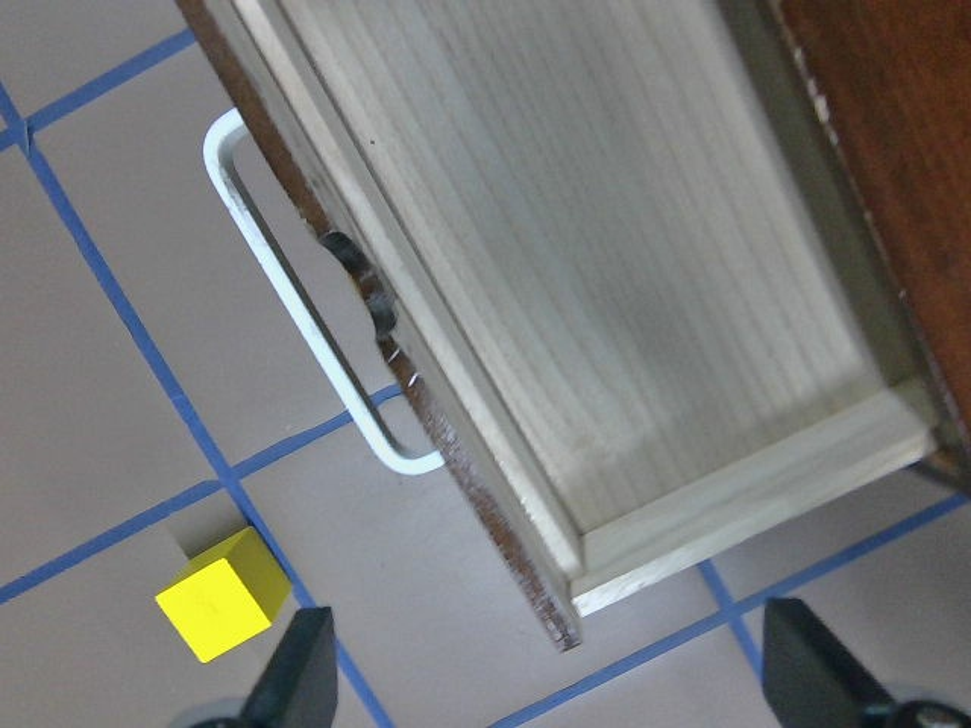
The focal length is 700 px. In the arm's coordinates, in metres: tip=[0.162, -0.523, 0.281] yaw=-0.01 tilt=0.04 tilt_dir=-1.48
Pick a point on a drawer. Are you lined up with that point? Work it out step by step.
Drawer: at (609, 305)
Where the gripper would land: (517, 455)
Gap right in the image ≈ 0.041 m
Gap up in the image ≈ 0.061 m
Image right, in the arm's axes = (cos(yaw), sin(yaw)) = (cos(-0.01), sin(-0.01)) = (1.000, -0.010)
Image up, in the arm's axes = (-sin(yaw), cos(yaw)) = (0.010, 1.000)
Move = gap right × image right + gap up × image up = 0.041 × (1.000, -0.010) + 0.061 × (0.010, 1.000) = (0.042, 0.061) m
Target = tip + move = (0.162, -0.523) + (0.042, 0.061) = (0.204, -0.462) m
Length of the move = √(0.042² + 0.061²) = 0.074 m
Lined up (within 0.02 m)? 0.074 ≥ 0.02, so no
